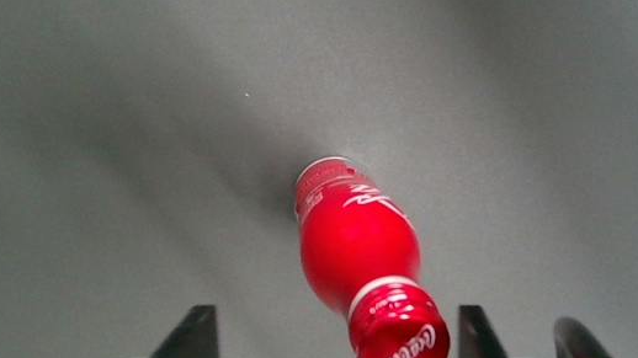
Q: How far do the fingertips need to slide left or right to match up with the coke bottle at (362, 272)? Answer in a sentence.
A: The horizontal offset in the image from the tool tip to the coke bottle at (362, 272) is 0.010 m right.
